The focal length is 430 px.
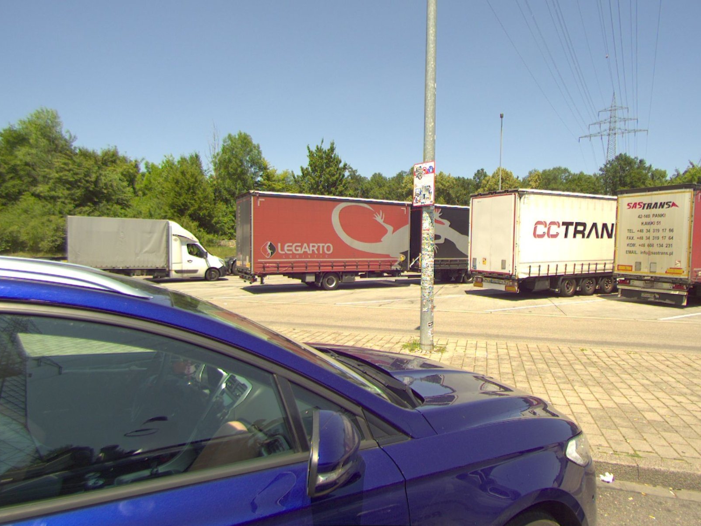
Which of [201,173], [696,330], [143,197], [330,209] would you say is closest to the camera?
[696,330]

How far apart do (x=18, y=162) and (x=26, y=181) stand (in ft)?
6.83

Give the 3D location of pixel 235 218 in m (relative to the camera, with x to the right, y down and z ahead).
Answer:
(-5.14, -1.92, 19.60)

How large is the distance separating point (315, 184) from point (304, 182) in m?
1.42

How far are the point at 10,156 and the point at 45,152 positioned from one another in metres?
6.91

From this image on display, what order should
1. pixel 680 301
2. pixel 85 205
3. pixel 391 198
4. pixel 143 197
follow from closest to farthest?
pixel 680 301
pixel 391 198
pixel 85 205
pixel 143 197

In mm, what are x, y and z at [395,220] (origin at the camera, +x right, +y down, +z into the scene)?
(2193, -1945, 20661)

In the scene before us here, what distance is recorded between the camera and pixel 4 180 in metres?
40.8

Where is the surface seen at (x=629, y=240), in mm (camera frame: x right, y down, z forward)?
(10233, -797, 15359)

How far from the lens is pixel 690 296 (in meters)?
16.3

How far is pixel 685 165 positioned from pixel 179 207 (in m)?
44.6

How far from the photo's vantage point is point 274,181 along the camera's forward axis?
42.9 meters

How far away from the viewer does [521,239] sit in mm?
15728

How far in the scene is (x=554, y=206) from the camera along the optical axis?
1650 centimetres

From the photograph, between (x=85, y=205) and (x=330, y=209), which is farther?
(x=85, y=205)

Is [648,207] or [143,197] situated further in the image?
[143,197]

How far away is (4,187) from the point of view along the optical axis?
1574 inches

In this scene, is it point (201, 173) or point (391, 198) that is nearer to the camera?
point (391, 198)

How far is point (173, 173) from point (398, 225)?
80.4 feet

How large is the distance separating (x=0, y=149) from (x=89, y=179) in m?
14.2

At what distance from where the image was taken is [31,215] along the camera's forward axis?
119 ft

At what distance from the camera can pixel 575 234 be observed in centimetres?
1713

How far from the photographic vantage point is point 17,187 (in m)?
47.6
